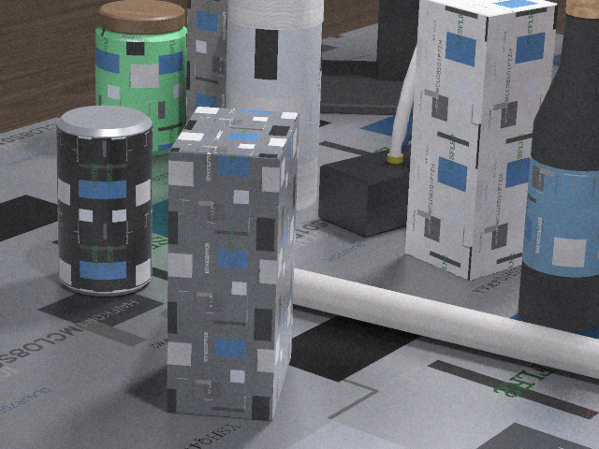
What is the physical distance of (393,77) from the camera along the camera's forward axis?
1.717 m

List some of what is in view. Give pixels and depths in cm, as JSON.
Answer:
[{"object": "box", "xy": [475, 130], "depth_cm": 120.3}, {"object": "can", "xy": [105, 199], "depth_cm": 116.2}]

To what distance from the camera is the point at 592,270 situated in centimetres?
114.6

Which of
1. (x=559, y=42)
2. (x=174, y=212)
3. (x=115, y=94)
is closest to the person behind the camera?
(x=174, y=212)

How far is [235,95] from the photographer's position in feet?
4.417

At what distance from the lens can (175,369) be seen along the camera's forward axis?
39.86 inches

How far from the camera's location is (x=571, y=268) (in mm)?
1142

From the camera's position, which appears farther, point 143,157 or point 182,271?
point 143,157

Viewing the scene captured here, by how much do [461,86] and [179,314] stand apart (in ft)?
1.034

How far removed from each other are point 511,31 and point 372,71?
0.565 metres

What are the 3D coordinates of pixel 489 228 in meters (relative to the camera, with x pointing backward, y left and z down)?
(-1.236, -0.138, 0.003)

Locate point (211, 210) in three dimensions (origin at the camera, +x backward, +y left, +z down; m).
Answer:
(-0.975, 0.051, -0.008)

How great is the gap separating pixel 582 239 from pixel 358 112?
52.9 centimetres

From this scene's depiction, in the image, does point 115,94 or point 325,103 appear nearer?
point 115,94

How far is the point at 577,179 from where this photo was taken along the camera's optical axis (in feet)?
3.677

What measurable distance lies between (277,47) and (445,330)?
12.14 inches

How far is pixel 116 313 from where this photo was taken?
1.162m

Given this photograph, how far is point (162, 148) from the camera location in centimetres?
148.9
